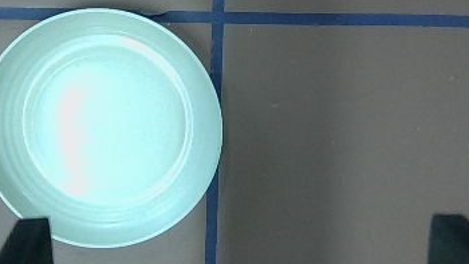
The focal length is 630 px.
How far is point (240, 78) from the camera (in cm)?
52.3
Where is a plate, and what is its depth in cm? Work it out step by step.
Position in the image: (101, 115)
Endpoints: (99, 8), (99, 247)
Size in the image = 247 - 8 = 239 px
Actual size ~ 19.6 cm
Distance from the camera = focal length * actual size / size in the image = 630 * 19.6 / 239 = 51.7 cm
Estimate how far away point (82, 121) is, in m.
0.52
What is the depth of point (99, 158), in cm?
52.5
